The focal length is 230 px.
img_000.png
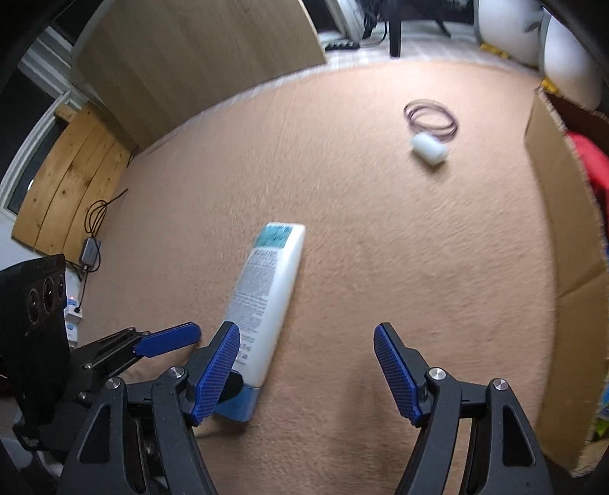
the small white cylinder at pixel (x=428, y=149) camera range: 153 mm.
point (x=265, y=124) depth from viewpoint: 264 mm.
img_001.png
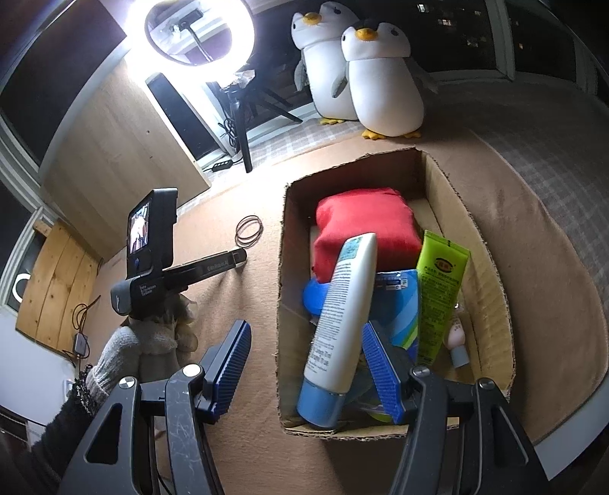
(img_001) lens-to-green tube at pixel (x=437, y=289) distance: 161 mm.
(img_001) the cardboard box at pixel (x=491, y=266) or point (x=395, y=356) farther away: The cardboard box at pixel (x=491, y=266).
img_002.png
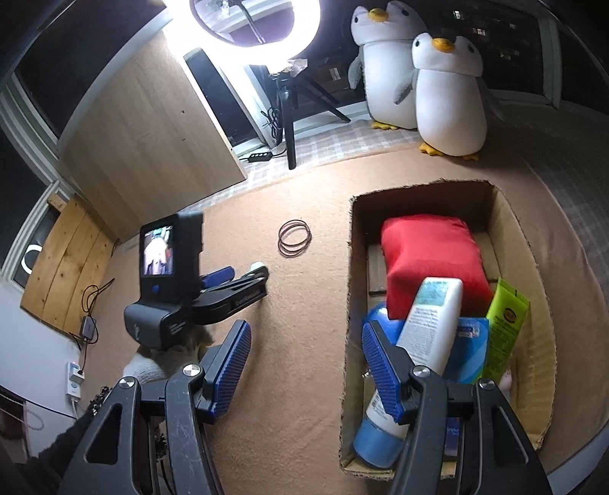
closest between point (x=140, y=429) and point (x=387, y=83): Point (x=140, y=429).
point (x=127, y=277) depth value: 500 mm.
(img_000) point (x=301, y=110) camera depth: 246 mm.
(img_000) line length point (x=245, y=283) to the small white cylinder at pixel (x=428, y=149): 179 mm.
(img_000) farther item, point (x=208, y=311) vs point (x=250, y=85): Point (x=250, y=85).
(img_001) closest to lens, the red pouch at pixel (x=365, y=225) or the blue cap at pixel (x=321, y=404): The blue cap.
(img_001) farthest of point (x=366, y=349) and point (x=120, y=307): Point (x=120, y=307).
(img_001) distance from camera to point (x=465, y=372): 152 mm.
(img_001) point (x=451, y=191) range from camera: 182 mm.
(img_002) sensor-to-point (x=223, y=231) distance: 410 mm.
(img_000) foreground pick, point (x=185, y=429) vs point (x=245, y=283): Point (x=185, y=429).
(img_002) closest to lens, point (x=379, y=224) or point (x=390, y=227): Point (x=390, y=227).
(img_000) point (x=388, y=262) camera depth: 149 mm.
